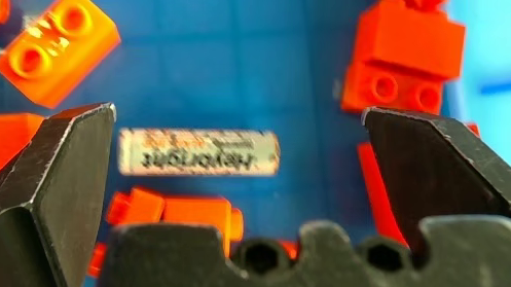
<question>Is the item located at (198, 152) more than 3.2 cm in width? (yes/no)</question>
<answer>No</answer>
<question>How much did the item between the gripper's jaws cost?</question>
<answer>Can't tell from the photo.</answer>
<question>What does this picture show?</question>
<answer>A dark gripper is open over a blue surface, with a small pale printed item between its jaws and orange-red toy bricks scattered around.</answer>
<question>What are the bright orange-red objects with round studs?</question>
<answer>Toy building bricks</answer>
